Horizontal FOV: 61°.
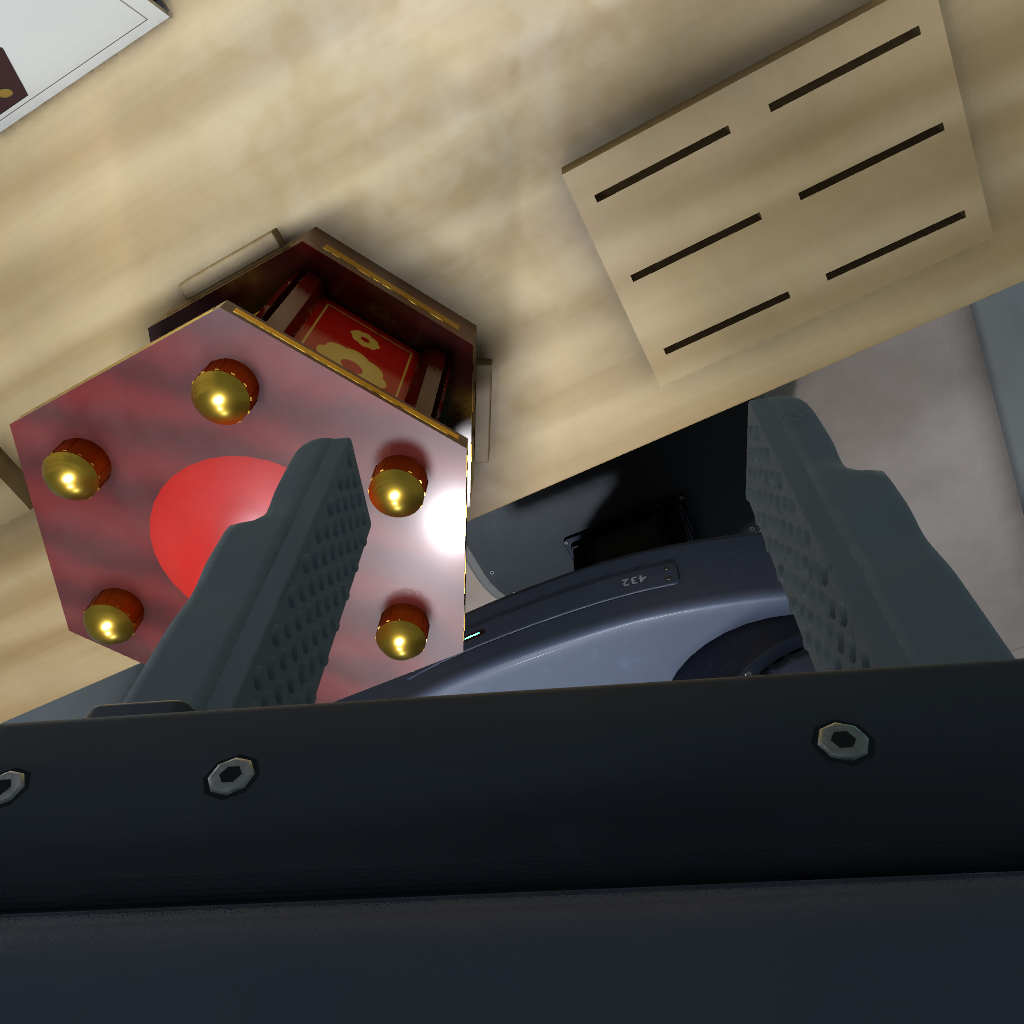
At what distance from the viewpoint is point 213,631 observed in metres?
0.112

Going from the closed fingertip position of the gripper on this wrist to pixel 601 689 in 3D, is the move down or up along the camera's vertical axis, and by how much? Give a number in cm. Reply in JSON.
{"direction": "down", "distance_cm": 2.5}

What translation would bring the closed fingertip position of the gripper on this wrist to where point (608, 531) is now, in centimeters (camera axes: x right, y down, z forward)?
(12.9, 3.6, 105.4)

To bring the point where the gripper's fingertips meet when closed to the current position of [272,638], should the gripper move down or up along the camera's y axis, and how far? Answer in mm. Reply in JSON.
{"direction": "down", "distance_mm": 26}

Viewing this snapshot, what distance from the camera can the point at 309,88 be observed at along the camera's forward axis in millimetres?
475

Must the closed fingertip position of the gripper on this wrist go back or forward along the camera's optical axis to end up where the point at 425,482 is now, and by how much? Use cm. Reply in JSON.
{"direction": "forward", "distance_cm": 23.0}

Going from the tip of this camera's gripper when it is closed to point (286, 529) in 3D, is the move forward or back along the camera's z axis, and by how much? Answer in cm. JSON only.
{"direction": "back", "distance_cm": 3.1}

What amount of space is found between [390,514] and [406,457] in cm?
2.7

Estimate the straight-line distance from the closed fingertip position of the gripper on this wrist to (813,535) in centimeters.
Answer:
5.9

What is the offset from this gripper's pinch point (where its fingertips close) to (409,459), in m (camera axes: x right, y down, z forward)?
(-0.054, -0.015, 0.229)

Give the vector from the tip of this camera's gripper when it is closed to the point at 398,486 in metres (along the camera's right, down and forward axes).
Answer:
(-0.057, -0.002, 0.216)

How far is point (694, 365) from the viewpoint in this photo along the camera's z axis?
528 millimetres

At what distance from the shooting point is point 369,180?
49.9cm

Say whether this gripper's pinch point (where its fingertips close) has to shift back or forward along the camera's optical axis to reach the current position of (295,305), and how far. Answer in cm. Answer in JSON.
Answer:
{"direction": "forward", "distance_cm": 28.7}

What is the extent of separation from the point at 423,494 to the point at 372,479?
2.4 centimetres

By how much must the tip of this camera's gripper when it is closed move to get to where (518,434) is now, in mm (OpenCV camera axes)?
(-3, -43, 418)

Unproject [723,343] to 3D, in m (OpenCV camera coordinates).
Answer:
(0.127, -0.102, 0.520)

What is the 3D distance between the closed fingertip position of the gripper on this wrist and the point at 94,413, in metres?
0.299

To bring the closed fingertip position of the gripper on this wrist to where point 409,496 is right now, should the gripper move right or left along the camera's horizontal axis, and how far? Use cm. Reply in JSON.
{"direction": "left", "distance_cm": 5.3}
